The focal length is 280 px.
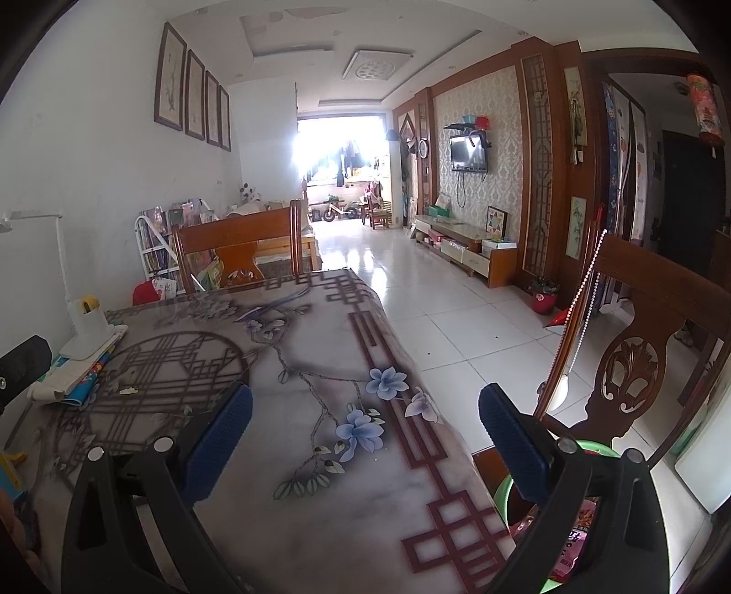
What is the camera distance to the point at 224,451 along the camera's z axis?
0.257 ft

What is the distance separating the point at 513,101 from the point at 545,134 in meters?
0.570

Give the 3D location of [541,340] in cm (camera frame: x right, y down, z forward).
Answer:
(119.1, 22.0, 163.0)

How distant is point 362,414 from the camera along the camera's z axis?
0.319 m

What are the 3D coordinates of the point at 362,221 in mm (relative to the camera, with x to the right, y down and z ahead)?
(-62, -1636, 5141)

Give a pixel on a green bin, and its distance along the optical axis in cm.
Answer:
(504, 493), 25.7 cm

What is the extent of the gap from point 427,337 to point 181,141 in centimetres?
212.6

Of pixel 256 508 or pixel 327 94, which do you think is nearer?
pixel 256 508

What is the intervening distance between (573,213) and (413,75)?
2786mm

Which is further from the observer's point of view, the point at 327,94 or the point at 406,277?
the point at 327,94

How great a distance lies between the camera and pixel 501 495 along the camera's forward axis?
257 mm

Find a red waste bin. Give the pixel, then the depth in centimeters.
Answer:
(544, 299), 184.6 centimeters

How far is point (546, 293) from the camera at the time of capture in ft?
5.994

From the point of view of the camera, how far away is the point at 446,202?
360.5 centimetres

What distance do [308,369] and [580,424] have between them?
1.981 feet

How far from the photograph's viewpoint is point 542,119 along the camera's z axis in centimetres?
157.4

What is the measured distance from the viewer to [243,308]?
0.604m

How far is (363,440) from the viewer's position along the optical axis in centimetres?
28.5

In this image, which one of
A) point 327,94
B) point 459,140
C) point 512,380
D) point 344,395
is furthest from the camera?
point 327,94
